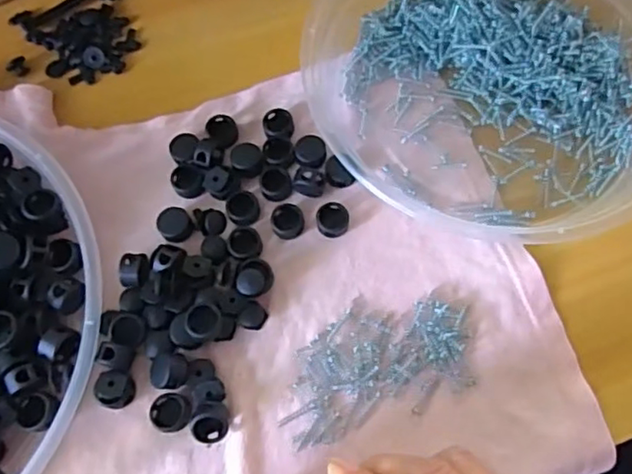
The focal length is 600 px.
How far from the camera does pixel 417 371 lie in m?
0.29

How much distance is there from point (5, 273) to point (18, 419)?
0.07 metres

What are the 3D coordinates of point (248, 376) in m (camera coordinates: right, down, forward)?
(-0.032, 0.067, 0.296)

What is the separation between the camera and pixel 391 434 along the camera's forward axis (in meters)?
0.28

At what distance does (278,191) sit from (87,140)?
0.366ft

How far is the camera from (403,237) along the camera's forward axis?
0.32 meters

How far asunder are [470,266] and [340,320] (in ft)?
0.24

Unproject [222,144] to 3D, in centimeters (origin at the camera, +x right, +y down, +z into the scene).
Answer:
(-5.1, -5.1, 33.5)

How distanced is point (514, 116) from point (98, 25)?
25.5cm

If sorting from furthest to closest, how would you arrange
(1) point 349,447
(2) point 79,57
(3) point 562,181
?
1. (2) point 79,57
2. (3) point 562,181
3. (1) point 349,447

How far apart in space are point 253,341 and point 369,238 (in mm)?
79

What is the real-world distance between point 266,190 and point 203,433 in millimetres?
124

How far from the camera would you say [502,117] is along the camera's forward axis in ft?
1.09

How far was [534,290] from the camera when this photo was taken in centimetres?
30.0

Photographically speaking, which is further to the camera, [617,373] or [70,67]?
[70,67]

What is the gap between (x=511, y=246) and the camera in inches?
12.12

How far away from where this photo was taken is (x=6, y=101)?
353 mm

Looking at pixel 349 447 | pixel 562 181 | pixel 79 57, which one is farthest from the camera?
pixel 79 57

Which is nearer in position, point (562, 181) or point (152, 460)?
point (152, 460)

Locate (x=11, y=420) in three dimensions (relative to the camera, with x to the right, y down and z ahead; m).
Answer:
(-0.135, 0.082, 0.280)

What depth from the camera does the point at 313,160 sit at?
32.7cm

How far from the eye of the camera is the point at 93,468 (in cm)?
28.6

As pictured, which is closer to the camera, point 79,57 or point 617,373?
point 617,373
